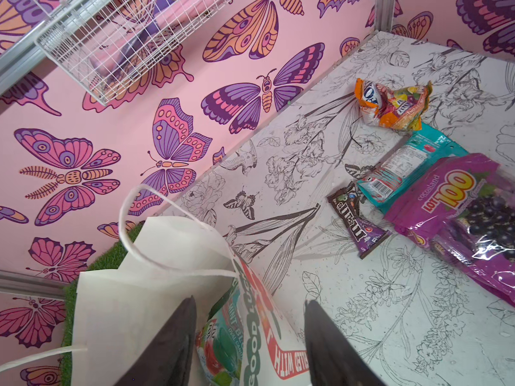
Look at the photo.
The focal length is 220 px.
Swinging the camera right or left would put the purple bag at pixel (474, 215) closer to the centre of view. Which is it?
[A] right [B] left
A
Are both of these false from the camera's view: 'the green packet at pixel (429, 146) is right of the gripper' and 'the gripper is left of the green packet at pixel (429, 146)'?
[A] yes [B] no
B
